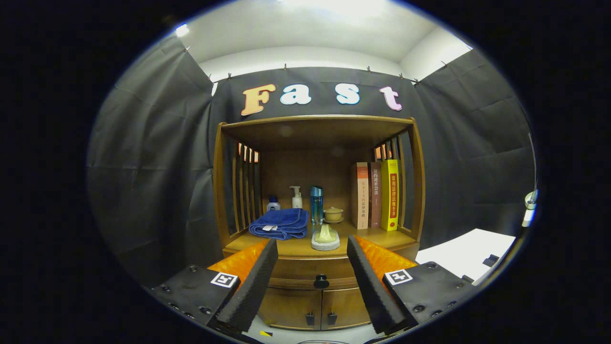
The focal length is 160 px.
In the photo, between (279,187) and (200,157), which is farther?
(200,157)

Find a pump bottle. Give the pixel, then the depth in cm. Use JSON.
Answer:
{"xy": [297, 197], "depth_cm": 68.8}

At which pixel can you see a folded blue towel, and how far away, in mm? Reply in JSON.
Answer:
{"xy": [280, 223], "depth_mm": 491}

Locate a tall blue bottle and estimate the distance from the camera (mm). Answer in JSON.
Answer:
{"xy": [316, 204], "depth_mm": 662}

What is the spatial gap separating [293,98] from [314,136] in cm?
74.1

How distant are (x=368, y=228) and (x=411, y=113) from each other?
44.10 inches

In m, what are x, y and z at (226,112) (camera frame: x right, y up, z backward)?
(-0.689, 0.627, -1.046)

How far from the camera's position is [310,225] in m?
0.631

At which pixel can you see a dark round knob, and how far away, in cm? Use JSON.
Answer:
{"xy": [321, 281], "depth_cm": 30.2}

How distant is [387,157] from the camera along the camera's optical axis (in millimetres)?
555

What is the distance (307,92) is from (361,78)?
0.518 m

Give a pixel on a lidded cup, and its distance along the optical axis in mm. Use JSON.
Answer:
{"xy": [333, 214], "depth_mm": 630}

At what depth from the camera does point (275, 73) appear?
1063 mm

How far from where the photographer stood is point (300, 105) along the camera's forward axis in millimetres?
1028

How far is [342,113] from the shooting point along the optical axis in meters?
1.008

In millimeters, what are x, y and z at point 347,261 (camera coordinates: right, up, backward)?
(96, -240, -336)

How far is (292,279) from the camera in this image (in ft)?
1.124

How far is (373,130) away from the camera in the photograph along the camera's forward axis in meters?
0.446

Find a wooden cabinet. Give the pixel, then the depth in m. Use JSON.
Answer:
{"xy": [411, 191], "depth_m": 0.901}

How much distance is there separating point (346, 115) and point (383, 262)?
380mm

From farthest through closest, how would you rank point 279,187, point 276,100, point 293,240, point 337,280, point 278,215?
point 276,100
point 279,187
point 278,215
point 293,240
point 337,280

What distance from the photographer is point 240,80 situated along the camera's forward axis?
41.99 inches

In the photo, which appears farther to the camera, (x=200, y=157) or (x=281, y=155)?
(x=200, y=157)
